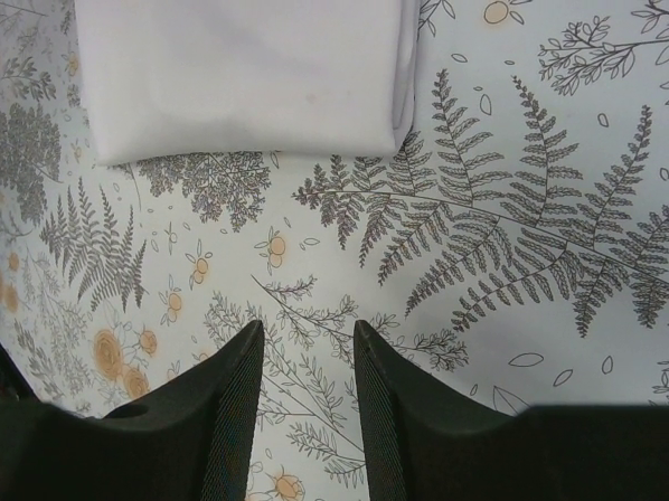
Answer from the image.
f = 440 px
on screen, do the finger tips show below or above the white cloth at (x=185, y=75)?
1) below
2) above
1

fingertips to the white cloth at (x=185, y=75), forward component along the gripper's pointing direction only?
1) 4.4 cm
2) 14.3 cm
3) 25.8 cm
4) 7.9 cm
2

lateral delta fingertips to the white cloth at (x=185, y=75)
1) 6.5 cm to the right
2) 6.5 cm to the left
2

